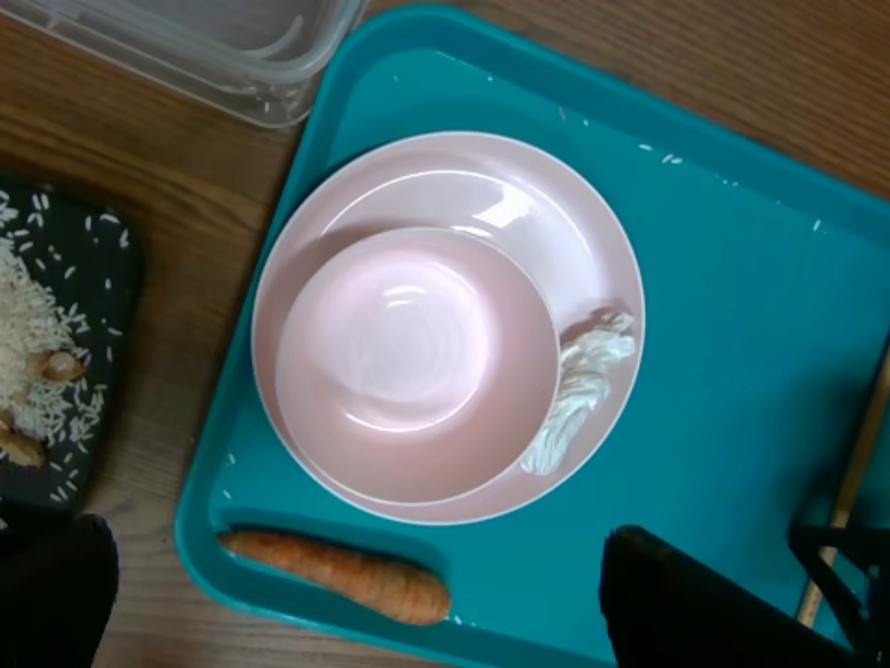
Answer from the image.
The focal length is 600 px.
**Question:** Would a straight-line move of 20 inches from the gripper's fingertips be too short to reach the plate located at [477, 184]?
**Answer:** no

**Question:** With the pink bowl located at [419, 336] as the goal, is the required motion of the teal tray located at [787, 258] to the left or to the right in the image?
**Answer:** left

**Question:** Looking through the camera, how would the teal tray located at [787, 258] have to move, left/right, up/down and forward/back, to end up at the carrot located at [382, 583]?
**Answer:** 8.3 inches to the left / 6.5 inches down / 0.3 inches back

